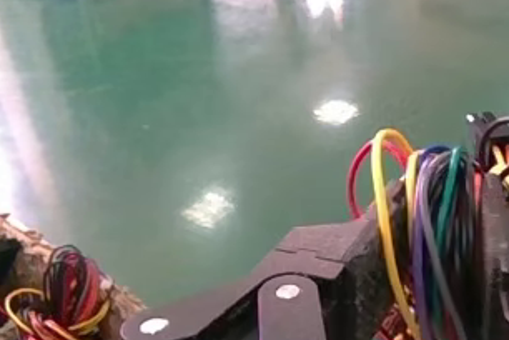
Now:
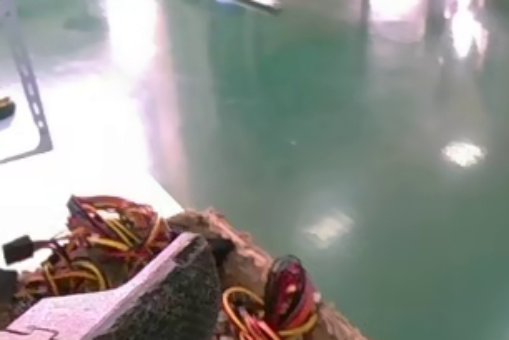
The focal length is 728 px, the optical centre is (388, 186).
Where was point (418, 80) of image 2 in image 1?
[273, 44]
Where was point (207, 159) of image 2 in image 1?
[60, 158]
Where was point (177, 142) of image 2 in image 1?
[23, 145]
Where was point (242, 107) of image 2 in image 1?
[90, 97]
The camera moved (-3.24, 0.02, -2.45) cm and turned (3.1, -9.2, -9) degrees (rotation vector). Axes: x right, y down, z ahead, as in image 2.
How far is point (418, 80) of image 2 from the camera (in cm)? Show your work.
Match in image 1: (273, 44)
Lens distortion: small
With the camera's turn undone = (273, 44) rotated by (-3.1, 9.2, 9) degrees = (411, 79)
Shift in x = 411 - 418 = -7 px, too small to triangulate
Depth ~ 310.9 cm
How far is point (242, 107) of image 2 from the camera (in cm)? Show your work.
Match in image 1: (90, 97)
Lens distortion: small
With the camera's turn undone = (90, 97) rotated by (-3.1, 9.2, 9) degrees = (233, 106)
Shift in x = 233 - 242 = -9 px, too small to triangulate
Depth ~ 289.9 cm
